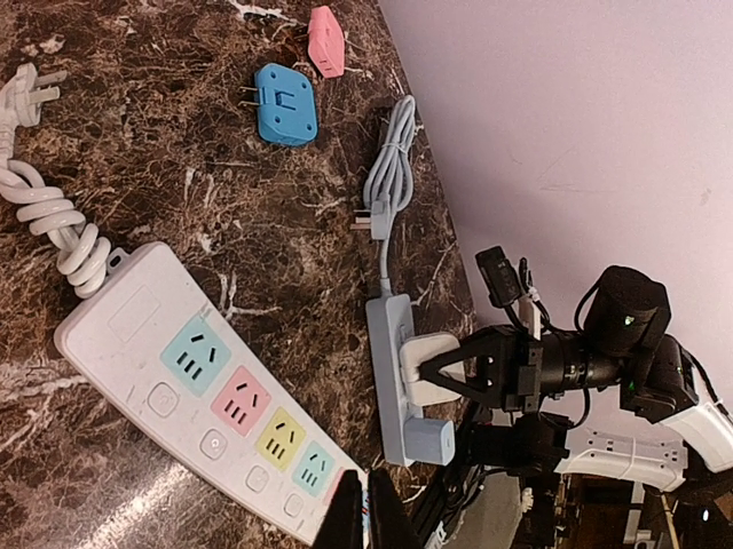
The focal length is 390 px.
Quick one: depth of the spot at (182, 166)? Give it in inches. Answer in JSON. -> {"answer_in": 9}
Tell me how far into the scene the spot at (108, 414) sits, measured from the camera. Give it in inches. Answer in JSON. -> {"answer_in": 7}
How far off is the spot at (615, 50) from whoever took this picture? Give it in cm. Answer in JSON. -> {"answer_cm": 40}
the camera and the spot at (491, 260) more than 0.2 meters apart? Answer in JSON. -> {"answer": true}
